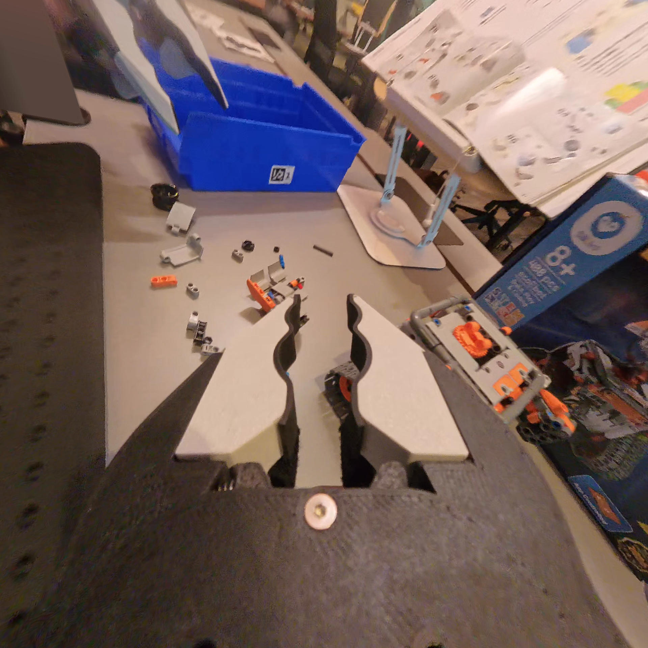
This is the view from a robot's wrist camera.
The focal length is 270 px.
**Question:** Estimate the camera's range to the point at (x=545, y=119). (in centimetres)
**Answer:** Estimated at 30.5 cm.

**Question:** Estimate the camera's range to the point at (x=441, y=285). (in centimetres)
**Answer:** Estimated at 46.1 cm.

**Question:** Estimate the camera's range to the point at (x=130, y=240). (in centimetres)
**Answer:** Estimated at 30.1 cm.

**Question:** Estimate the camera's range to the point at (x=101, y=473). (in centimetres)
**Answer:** Estimated at 16.9 cm.

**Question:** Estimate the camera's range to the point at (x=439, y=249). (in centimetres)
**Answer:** Estimated at 53.4 cm.

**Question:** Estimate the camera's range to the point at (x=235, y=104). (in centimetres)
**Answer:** Estimated at 49.3 cm.

